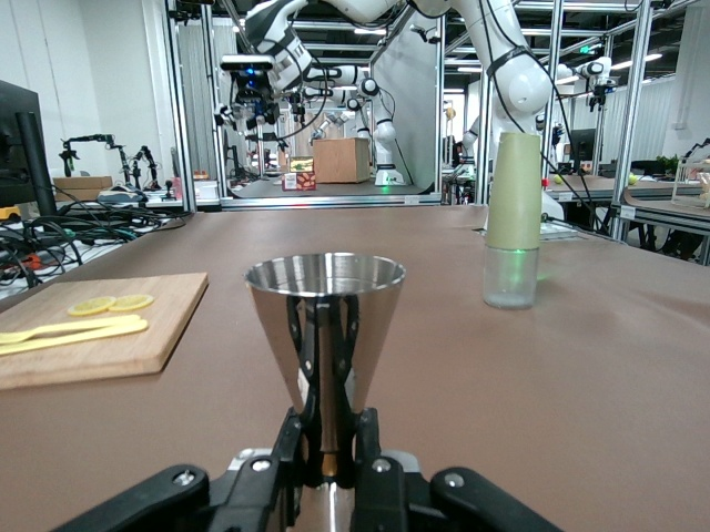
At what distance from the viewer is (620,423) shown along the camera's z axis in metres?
0.335

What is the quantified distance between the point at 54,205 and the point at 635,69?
2077 mm

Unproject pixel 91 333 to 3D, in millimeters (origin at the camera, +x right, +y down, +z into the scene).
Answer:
(-297, 70, 474)

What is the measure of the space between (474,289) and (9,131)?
1.241 metres

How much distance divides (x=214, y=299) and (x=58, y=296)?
0.731 ft

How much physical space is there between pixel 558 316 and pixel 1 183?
1.305 metres

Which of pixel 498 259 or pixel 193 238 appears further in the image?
pixel 193 238

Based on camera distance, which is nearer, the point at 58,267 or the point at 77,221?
the point at 58,267

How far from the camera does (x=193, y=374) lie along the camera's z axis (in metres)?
0.427

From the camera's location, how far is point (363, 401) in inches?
5.09

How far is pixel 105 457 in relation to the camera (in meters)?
0.308

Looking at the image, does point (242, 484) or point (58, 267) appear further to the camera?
point (58, 267)

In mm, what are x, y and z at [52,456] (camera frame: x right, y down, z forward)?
(-223, 135, 310)

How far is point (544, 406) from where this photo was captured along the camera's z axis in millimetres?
361

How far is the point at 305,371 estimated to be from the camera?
115 mm

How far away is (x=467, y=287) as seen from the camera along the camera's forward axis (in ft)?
2.260

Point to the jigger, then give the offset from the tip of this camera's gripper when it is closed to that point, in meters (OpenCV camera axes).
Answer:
[325, 316], offset (0.002, -0.051, -0.058)

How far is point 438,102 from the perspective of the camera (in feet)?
7.486
